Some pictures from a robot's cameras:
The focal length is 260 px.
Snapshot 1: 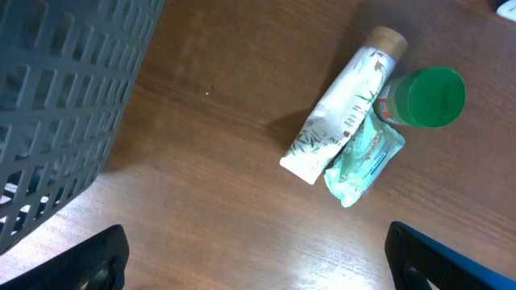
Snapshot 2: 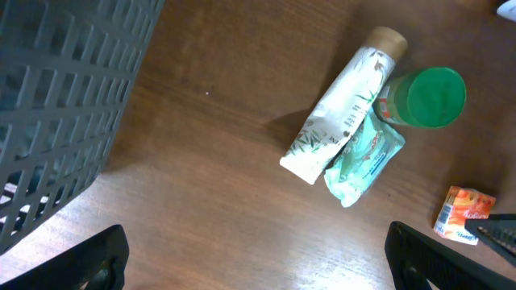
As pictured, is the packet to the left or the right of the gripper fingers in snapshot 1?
Right.
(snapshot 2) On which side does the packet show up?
Right.
